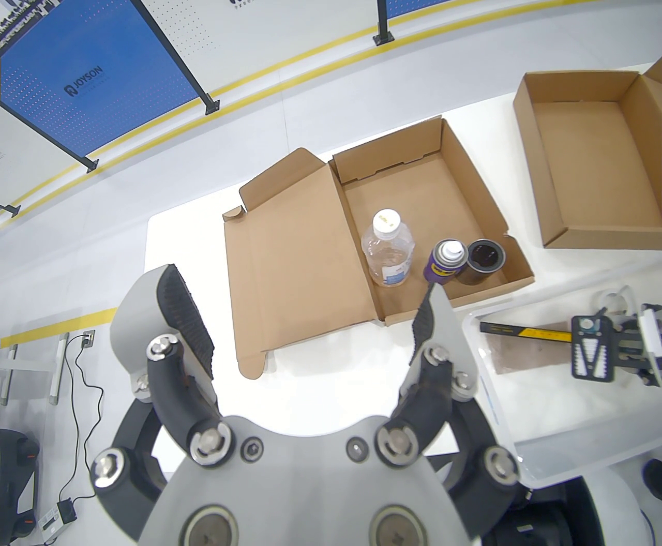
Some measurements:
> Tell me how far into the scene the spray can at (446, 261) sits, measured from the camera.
About 324 millimetres
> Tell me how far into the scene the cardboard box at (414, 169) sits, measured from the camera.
About 484 millimetres
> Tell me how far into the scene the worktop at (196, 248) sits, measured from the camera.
About 578 millimetres
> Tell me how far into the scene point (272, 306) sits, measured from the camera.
About 455 millimetres
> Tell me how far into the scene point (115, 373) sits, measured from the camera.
About 1479 millimetres
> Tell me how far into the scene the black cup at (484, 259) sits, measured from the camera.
About 350 millimetres
